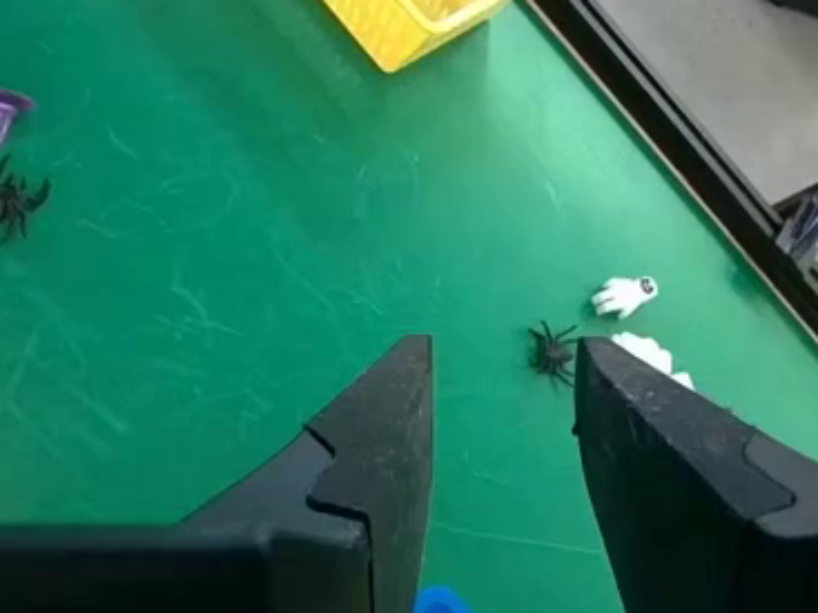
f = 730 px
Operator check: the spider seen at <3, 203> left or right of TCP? left
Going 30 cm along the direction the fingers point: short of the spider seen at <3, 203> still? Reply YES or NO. NO.
